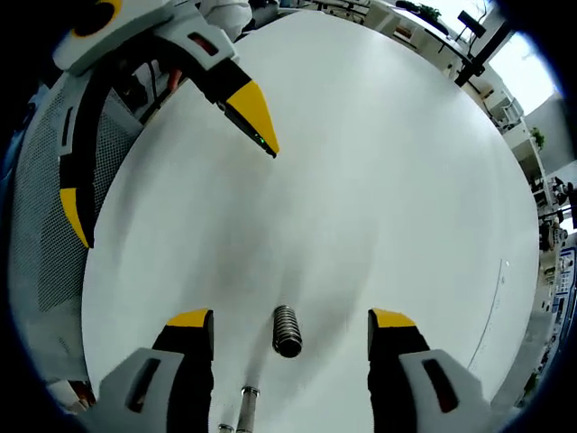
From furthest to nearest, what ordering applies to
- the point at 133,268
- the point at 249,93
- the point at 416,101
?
the point at 416,101
the point at 133,268
the point at 249,93

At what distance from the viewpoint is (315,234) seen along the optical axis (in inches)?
5.85

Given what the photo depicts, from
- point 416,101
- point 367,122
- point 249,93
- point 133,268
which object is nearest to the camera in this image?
point 249,93

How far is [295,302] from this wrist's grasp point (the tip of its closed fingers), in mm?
13

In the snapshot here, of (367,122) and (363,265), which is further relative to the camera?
(367,122)

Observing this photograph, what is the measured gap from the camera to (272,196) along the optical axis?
0.151 m

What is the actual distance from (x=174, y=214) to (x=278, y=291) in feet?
0.354

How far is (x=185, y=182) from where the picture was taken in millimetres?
146

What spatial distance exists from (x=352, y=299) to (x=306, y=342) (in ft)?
0.169

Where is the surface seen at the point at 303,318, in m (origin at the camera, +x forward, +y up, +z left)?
(0.136, -0.075, -0.009)

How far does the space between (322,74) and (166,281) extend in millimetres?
284

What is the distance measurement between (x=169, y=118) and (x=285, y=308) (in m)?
0.225

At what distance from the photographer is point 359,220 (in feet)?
0.506

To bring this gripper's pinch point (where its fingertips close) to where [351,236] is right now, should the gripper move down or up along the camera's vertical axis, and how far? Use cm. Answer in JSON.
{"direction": "up", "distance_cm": 5.1}

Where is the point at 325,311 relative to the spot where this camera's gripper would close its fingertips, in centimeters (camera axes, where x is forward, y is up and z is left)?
(1.3, -0.8, -2.3)

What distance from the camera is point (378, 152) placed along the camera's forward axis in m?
0.169

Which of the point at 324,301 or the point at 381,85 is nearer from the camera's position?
the point at 324,301

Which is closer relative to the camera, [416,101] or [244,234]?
[244,234]

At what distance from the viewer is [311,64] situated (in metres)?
0.188

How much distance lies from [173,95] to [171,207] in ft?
0.507

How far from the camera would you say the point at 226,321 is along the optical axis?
0.130 m

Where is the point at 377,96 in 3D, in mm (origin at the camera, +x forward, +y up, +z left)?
(187, 163, -110)

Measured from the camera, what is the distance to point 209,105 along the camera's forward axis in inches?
6.38

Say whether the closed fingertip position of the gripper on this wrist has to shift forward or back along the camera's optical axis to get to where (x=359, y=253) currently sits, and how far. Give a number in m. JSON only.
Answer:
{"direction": "forward", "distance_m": 0.024}

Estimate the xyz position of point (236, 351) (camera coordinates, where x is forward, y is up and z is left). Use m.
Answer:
(0.126, -0.105, 0.045)

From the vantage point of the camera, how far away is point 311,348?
0.132 metres
